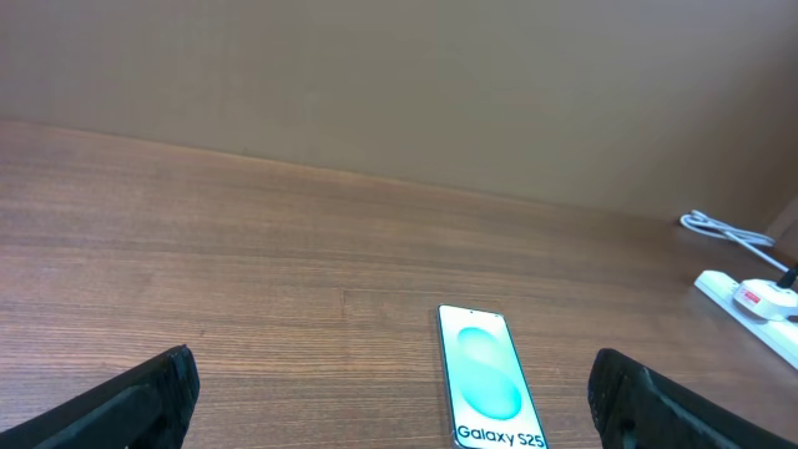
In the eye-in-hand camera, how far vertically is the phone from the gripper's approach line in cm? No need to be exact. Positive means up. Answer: -19
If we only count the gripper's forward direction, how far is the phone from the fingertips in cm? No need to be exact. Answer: 14
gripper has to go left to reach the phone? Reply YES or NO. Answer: NO.
